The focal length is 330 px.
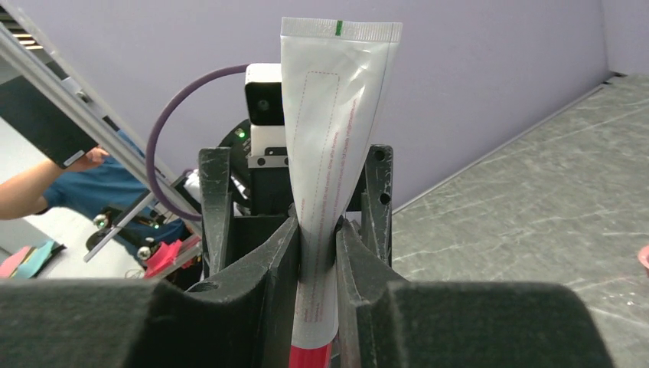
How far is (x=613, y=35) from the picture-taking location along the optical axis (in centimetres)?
72.3

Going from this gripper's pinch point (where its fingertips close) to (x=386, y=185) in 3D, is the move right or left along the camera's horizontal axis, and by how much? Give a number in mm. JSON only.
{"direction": "right", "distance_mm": 45}

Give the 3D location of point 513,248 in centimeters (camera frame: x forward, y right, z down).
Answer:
(56.6, 31.4, 11.2)

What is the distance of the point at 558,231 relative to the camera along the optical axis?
541 mm

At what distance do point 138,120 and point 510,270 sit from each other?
0.777m

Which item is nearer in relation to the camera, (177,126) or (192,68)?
(192,68)

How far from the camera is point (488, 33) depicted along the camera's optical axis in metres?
0.713

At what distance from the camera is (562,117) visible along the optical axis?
2.415 feet

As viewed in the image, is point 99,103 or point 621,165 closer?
point 621,165

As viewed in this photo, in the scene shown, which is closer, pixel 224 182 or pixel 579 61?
pixel 224 182

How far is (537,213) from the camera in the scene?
58.9 cm

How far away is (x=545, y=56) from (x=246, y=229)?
81.8cm

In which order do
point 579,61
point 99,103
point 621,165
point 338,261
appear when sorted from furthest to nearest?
1. point 579,61
2. point 99,103
3. point 621,165
4. point 338,261

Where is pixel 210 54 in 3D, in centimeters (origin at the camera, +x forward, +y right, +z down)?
(66.6, -24.1, -25.8)

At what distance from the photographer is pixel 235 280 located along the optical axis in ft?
0.255

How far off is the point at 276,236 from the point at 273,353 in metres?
0.042

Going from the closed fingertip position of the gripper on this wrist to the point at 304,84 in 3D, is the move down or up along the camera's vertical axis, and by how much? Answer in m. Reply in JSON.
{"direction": "up", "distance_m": 0.054}

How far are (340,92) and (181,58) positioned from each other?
25.96 inches

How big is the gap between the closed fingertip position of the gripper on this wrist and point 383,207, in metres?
0.086

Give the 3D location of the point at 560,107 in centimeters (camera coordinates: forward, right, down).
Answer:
(79.4, 55.6, -18.0)

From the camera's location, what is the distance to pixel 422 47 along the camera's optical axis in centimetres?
71.0

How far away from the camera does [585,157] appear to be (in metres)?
0.621

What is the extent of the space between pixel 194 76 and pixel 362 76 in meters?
0.660

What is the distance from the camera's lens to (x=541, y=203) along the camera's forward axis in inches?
23.66

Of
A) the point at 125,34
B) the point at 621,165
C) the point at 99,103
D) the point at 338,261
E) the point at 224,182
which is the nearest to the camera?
the point at 338,261

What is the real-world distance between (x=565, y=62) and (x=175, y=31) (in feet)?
2.803

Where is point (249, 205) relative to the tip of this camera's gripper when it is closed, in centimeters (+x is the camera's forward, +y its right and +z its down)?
(10.9, -5.7, -0.1)
